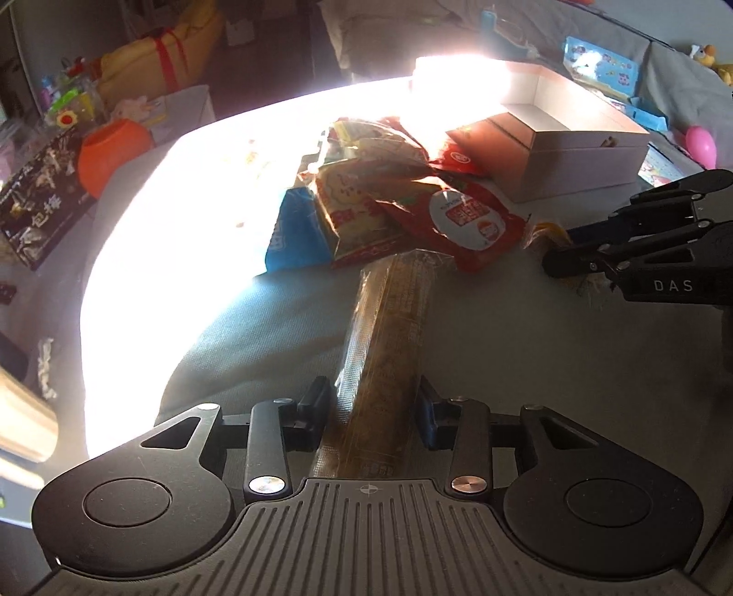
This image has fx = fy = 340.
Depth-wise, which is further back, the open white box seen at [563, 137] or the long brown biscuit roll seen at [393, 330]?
the open white box
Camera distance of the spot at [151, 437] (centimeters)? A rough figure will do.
around 7 centimeters
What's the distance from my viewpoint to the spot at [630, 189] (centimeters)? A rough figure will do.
around 29 centimeters
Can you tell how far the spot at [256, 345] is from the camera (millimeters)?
around 185 millimeters
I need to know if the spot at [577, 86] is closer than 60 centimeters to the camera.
yes
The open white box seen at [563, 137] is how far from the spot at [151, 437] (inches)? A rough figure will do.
around 12 inches
